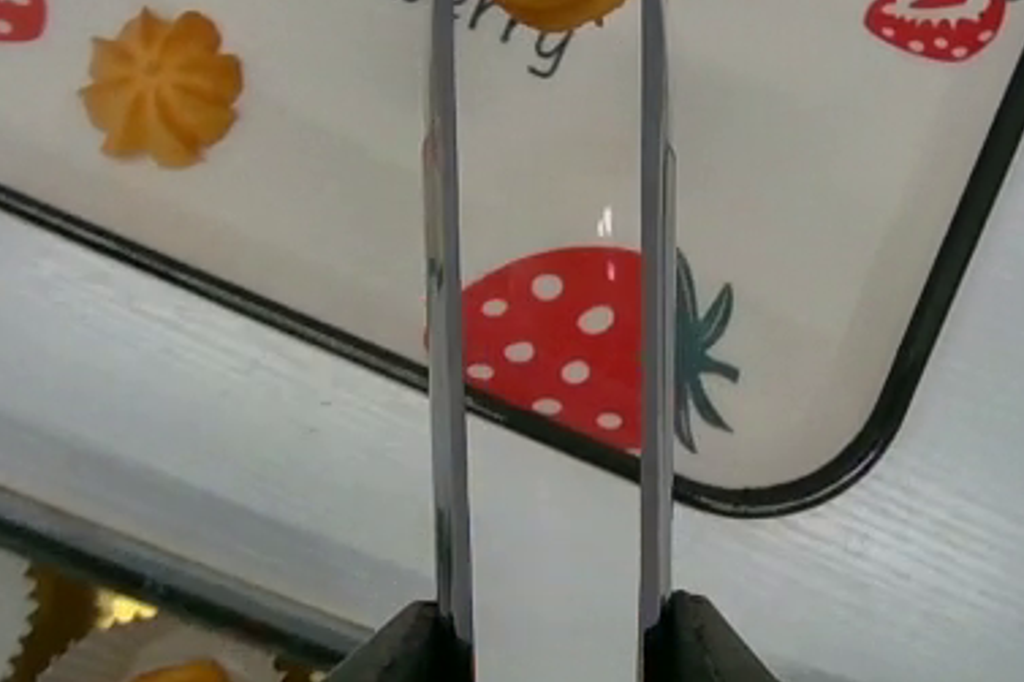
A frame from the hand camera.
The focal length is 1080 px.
A grasp on the orange-yellow cookie at (161, 96) requires a jaw opening of about 4 cm.
In camera coordinates, the orange-yellow cookie at (161, 96) has a depth of 30 cm.
